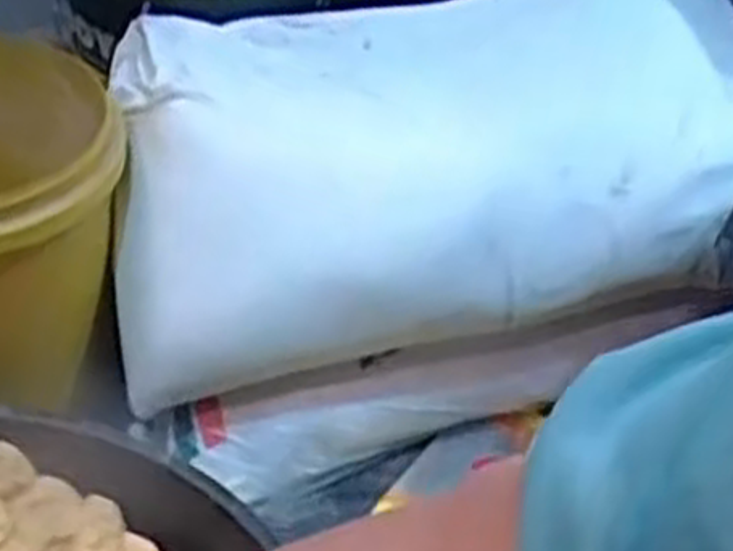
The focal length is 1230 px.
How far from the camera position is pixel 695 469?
26.2cm

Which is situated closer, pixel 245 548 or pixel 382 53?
pixel 245 548

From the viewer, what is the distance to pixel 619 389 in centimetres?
30.0

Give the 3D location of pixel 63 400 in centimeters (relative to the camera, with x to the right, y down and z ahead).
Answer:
(-26.7, 11.0, 108.1)

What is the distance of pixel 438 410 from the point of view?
1107mm

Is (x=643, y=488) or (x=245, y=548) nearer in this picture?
(x=643, y=488)

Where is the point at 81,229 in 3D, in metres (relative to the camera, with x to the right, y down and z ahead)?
(-0.221, -0.035, 0.955)

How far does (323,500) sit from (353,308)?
0.639ft

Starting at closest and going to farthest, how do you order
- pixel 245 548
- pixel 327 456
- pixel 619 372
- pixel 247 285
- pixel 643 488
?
pixel 643 488 → pixel 619 372 → pixel 245 548 → pixel 247 285 → pixel 327 456

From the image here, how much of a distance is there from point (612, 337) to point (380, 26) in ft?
1.148

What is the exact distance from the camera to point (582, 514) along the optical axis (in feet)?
0.894

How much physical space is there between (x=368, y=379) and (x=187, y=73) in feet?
1.017

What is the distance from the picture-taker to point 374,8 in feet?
3.763

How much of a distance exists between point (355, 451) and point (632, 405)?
0.846m

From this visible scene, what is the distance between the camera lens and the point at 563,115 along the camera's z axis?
1.053 metres

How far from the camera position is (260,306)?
1.006m

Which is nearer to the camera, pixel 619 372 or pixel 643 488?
pixel 643 488

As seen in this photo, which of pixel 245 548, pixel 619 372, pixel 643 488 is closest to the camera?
pixel 643 488

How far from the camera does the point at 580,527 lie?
0.271m

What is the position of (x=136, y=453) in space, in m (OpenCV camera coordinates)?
(-0.174, 0.134, 0.923)

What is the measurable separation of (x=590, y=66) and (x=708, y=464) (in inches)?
33.12

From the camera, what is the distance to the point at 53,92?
1.117 m

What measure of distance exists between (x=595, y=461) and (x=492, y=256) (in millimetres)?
701
